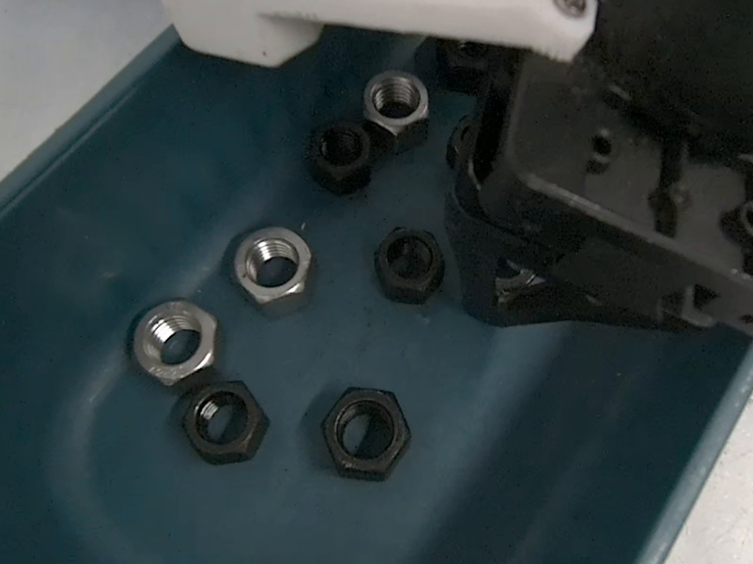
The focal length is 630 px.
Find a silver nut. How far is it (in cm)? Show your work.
Location: (177, 318)
Opposite edges: (136, 360), (215, 320)
Span in pixels = √((215 − 136)² + (360 − 320)²) = 89 px
Real span ≈ 2.5 cm
Distance = focal length × real span ÷ span in pixels = 630 × 2.5 ÷ 89 = 17.7 cm
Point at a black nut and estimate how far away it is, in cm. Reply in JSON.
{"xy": [365, 459], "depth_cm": 17.9}
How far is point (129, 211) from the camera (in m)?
0.168
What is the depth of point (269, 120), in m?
0.197
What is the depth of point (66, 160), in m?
0.144
